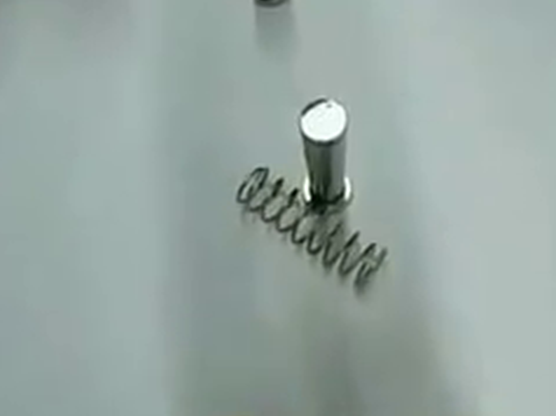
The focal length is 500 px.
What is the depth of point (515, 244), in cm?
16.9
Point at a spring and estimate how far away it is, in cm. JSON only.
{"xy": [316, 230], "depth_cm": 16.8}
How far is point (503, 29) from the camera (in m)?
0.192
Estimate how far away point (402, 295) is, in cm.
16.3
